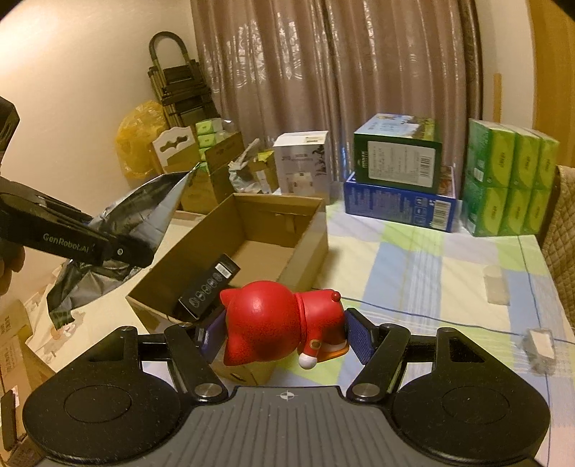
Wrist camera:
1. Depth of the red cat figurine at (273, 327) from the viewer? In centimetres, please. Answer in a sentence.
The distance from the camera to the red cat figurine at (273, 327) is 11.3 centimeters.
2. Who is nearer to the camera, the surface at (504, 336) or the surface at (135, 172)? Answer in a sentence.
Looking at the surface at (504, 336) and the surface at (135, 172), the camera sits closer to the surface at (504, 336).
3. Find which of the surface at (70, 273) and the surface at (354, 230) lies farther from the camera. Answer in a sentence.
Of the surface at (70, 273) and the surface at (354, 230), the camera is farther from the surface at (354, 230).
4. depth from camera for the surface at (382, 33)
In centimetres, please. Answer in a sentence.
In camera coordinates, the surface at (382, 33) has a depth of 104.5 centimeters.
